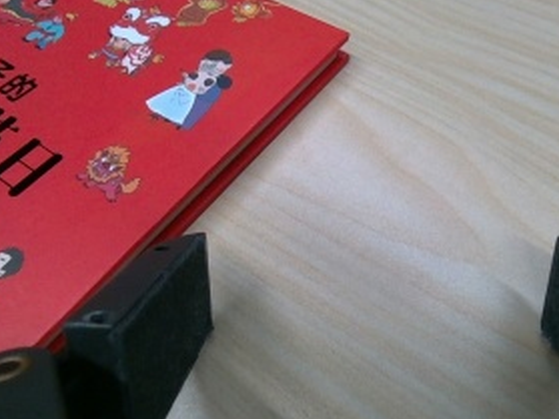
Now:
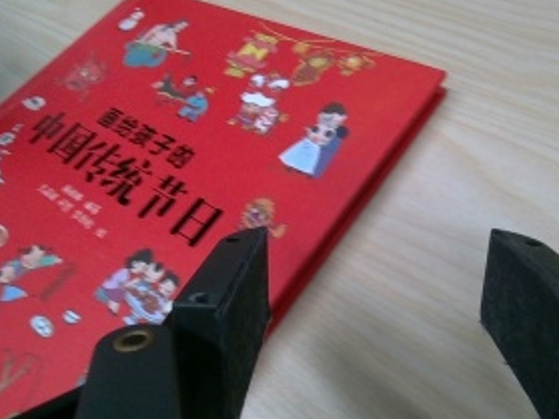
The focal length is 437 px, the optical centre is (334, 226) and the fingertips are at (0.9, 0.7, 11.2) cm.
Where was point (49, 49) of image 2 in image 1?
out of view
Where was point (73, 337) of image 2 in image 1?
out of view
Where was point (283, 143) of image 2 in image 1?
[152, 86]
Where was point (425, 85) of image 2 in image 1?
[325, 44]
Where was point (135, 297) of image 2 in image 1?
out of view
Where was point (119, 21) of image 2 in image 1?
out of view
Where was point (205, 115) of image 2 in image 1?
[59, 43]
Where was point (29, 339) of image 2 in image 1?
out of view
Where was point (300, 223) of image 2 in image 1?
[159, 179]
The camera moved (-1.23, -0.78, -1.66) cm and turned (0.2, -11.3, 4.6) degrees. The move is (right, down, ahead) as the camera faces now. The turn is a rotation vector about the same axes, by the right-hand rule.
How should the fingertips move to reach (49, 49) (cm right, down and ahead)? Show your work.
Same point in image 1: out of view, so can't triangulate
Depth ~ 23.3 cm
Right of the camera ~ -15.4 cm
Down from the camera ~ -9.6 cm
Offset = (right, down, depth) - fingertips = (-15.4, -9.6, 23.3) - (0.9, 0.7, 11.2) = (-16.3, -10.3, 12.1) cm
Would the fingertips close on that exact spot? no
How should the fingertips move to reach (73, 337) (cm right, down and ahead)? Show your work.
Same point in image 1: out of view, so can't triangulate
Depth ~ 12.8 cm
Right of the camera = (x - centre x) * depth / focal length = (73 - 334) * 12.8 / 437 = -7.6 cm
Down from the camera = (y - centre y) * depth / focal length = (337 - 226) * 12.8 / 437 = 3.3 cm
Offset = (right, down, depth) - fingertips = (-7.6, 3.3, 12.8) - (0.9, 0.7, 11.2) = (-8.5, 2.6, 1.6) cm
Would the fingertips close on that exact spot? no
